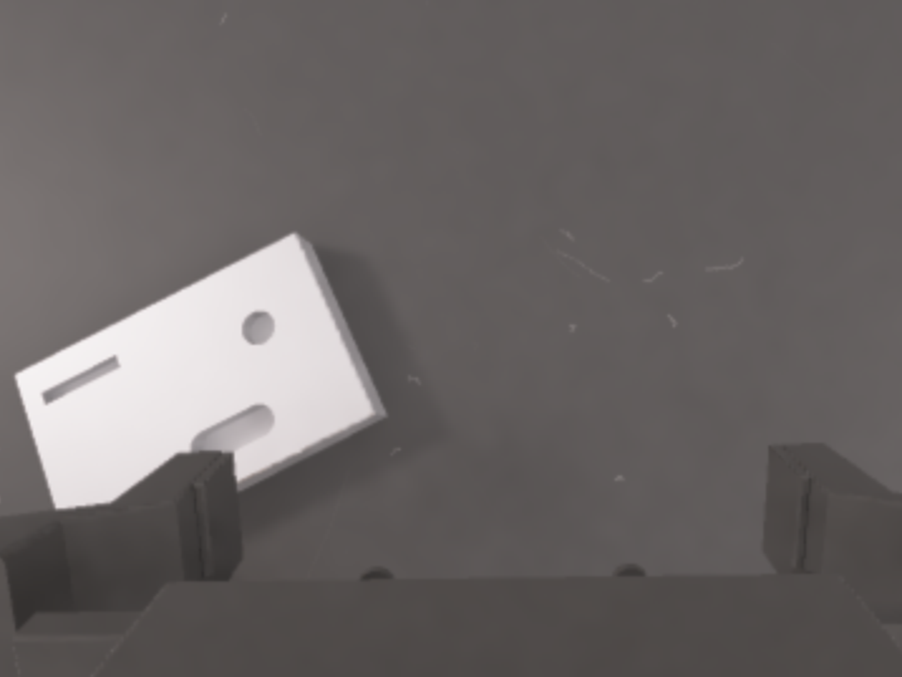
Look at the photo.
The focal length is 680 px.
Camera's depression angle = 76°
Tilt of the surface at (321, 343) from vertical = 90°
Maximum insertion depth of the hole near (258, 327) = 6 mm
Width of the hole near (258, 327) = 10 mm
